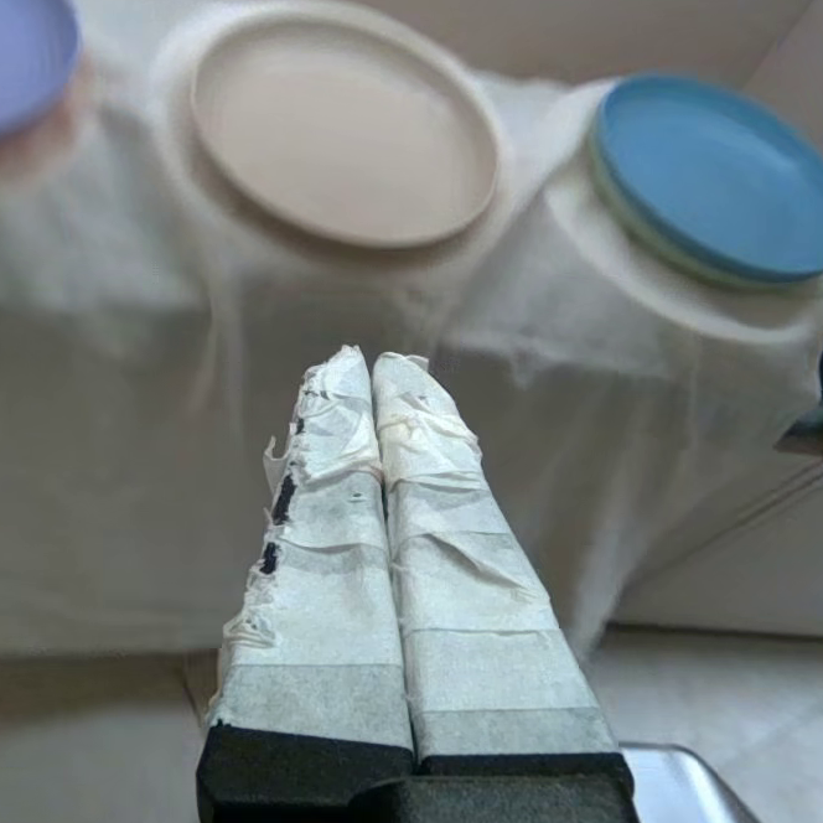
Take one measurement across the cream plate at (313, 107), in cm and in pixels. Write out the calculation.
True size ~ 20.5 cm
Edge pixels: (207, 51), (489, 200)
Size in pixels = sqrt((489 - 207)**2 + (200 - 51)**2) = 319 px
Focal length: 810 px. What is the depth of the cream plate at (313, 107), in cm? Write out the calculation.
Depth = focal length * true size / size in pixels = 810 * 20.5 / 319 = 52.1 cm
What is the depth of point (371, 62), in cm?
55.6
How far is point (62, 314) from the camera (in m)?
0.437
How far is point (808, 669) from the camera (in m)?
0.982
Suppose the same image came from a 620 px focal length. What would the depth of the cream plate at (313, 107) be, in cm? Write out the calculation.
Depth = focal length * true size / size in pixels = 620 * 20.5 / 319 = 39.8 cm
